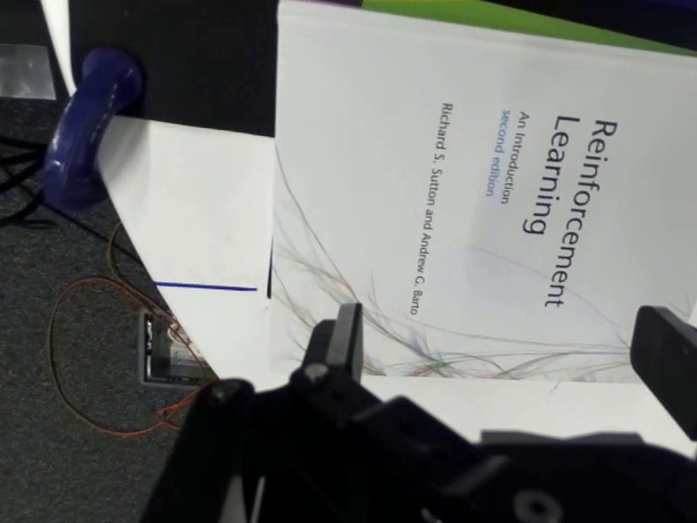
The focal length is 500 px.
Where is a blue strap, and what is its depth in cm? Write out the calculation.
Position in the image: (79, 146)
Edges: (62, 211), (120, 50)
Size in pixels = √((120 − 62)² + (211 − 50)²) = 171 px
Real size ≈ 9.6 cm
Distance = focal length × real size / size in pixels = 500 × 9.6 / 171 = 28.1 cm
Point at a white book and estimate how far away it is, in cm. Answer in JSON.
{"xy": [508, 210], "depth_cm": 24.6}
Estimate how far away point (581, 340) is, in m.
0.284
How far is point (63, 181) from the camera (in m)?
0.264
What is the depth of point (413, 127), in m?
0.225
